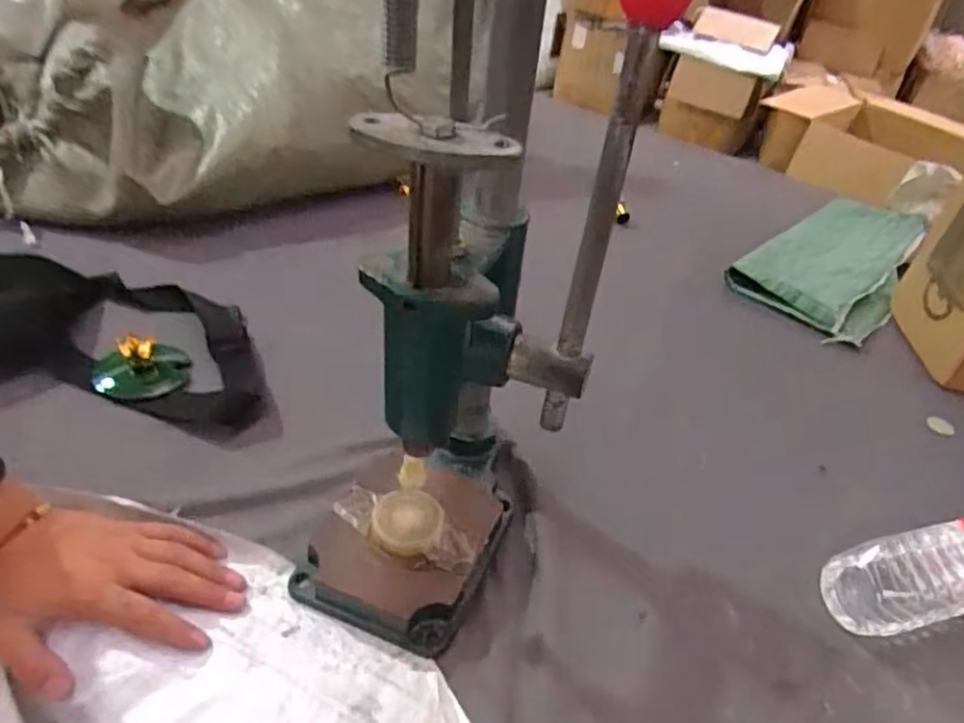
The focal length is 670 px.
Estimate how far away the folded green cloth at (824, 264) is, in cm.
90.8
